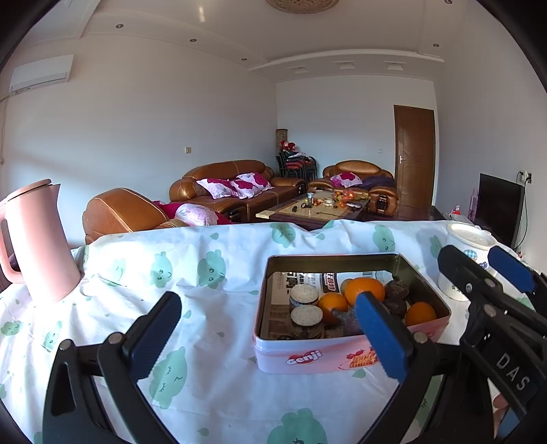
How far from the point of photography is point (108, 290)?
261mm

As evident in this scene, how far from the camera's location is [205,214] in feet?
4.489

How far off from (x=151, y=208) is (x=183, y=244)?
0.988 m

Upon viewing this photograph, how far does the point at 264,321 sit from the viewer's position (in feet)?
0.738

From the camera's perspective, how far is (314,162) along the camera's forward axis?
13.701 ft

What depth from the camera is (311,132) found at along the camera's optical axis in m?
4.089

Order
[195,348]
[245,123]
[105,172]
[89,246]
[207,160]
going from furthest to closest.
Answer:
1. [245,123]
2. [207,160]
3. [105,172]
4. [89,246]
5. [195,348]

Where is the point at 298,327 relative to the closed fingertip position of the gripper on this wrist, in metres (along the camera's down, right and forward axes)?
(0.055, 0.031, 0.056)

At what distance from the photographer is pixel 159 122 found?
2.138 meters

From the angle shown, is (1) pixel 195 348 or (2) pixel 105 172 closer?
(1) pixel 195 348

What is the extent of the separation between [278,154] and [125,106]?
313.1 centimetres

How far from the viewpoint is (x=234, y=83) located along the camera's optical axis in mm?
3036

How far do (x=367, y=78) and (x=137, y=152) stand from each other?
4368mm

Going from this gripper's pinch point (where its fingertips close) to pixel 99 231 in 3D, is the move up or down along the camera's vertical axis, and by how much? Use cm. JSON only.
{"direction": "up", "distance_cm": 5.2}

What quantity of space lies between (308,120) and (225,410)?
477.6 centimetres

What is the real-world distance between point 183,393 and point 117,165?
2.495 m

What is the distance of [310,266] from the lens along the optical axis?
29.0 centimetres

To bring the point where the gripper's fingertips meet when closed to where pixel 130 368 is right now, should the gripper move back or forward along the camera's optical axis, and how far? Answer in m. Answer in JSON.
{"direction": "back", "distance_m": 0.079}

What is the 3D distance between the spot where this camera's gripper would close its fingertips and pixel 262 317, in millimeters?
114

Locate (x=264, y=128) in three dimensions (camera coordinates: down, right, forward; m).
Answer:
(-2.207, -0.058, 3.985)

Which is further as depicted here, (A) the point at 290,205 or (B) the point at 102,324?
(A) the point at 290,205

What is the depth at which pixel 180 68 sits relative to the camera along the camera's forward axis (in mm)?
2087

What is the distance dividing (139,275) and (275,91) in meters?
5.112

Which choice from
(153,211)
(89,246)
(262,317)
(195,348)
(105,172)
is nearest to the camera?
(195,348)

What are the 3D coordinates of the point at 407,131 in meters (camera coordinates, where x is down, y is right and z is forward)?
(-2.038, 2.796, 3.112)

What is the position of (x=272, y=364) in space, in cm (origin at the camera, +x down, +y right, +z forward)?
(11.4, 0.5, 15.7)
